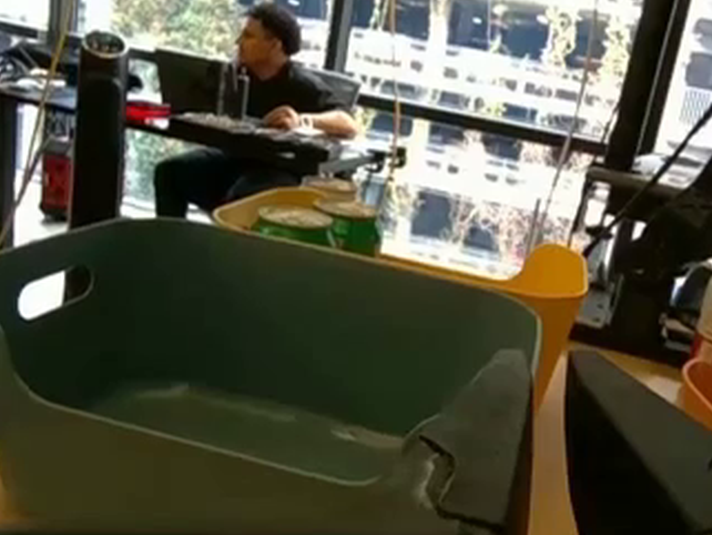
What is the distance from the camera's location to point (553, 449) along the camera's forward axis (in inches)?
19.98

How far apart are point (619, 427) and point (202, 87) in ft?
9.501

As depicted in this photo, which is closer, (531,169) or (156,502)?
(156,502)

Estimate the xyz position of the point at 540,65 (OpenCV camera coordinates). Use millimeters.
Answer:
(833, -913, 3155)

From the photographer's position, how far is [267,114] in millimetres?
2800

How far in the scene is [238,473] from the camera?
0.319 metres

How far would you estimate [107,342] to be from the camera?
481mm

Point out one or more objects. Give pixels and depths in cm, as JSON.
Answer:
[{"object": "blue-grey bin", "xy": [236, 365], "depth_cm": 50.8}]

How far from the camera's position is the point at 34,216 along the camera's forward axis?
3.684 meters

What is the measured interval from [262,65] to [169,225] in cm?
242.6

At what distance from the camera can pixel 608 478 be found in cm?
7.5

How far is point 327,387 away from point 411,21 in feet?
10.081

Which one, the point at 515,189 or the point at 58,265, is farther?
the point at 515,189

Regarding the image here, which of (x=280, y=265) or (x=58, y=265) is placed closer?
(x=58, y=265)

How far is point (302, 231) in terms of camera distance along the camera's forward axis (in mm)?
524

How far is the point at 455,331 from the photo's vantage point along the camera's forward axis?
1.506ft

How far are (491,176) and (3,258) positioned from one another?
3067 mm

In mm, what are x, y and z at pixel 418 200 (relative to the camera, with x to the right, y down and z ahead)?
(306, -319, 3447)
